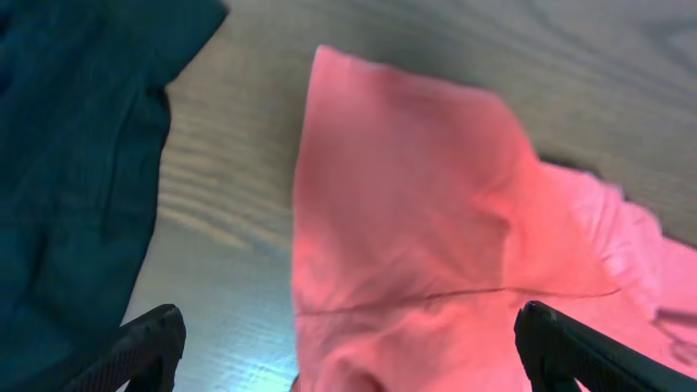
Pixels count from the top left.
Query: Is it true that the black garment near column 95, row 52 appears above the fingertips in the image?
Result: Yes.
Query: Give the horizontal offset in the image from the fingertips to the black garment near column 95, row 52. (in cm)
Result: 18.8 centimetres left.
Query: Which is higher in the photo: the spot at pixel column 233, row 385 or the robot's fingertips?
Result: The robot's fingertips.
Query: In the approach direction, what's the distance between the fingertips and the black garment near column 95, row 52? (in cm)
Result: About 20.6 centimetres.
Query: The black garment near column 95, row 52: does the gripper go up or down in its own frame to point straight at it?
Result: Up.
